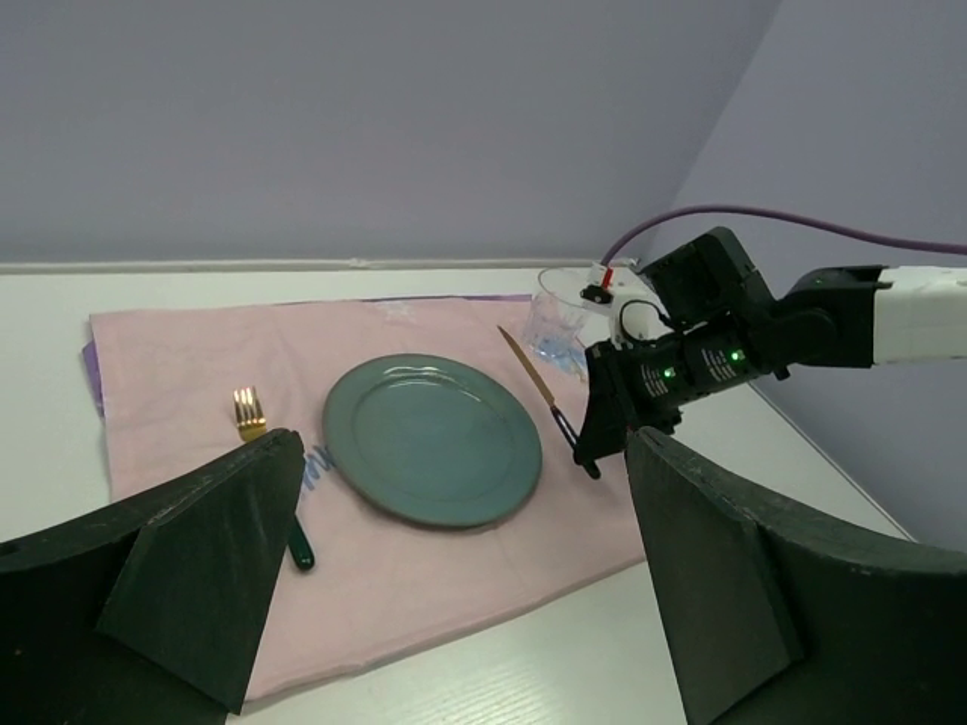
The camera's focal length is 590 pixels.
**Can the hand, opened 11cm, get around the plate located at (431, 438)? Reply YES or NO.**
NO.

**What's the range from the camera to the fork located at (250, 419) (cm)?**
53.8cm.

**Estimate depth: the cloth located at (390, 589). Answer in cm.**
46.5cm.

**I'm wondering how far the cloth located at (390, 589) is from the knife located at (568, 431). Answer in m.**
0.266m.

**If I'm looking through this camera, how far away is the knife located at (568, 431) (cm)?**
64.5cm.

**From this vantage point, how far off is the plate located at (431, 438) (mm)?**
589mm.

